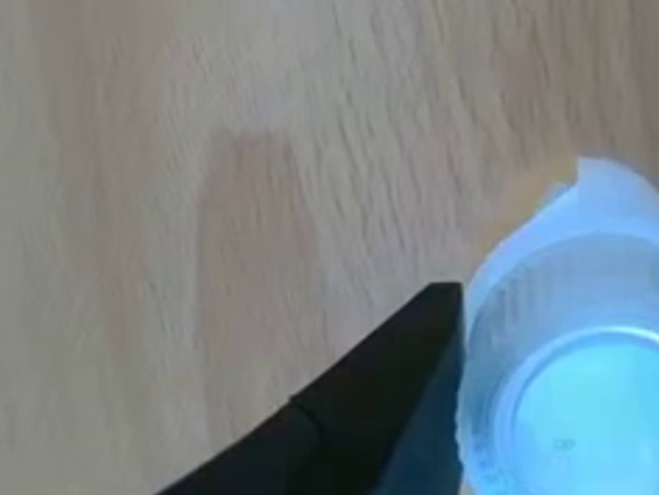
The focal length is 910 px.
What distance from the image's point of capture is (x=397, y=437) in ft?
0.234

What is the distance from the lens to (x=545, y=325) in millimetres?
90

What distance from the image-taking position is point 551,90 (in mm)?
142

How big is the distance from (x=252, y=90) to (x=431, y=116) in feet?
0.097

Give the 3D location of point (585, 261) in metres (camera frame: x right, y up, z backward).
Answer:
(0.028, -0.002, -0.095)

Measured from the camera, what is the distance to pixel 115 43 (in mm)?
154

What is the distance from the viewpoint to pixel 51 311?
169 mm

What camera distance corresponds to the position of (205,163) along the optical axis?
0.156 meters

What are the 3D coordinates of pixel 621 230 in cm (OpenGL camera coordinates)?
(3.4, 0.2, -10.1)

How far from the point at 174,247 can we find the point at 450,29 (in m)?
0.060

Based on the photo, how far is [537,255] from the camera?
0.099 meters

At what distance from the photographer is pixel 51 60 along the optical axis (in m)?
0.157

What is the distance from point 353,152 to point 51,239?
54mm

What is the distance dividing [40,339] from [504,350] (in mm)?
104

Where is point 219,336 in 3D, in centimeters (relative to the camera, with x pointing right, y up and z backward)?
(-1.8, -1.5, -16.4)

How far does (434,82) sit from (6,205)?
75 mm

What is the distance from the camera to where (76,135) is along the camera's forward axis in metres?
0.159
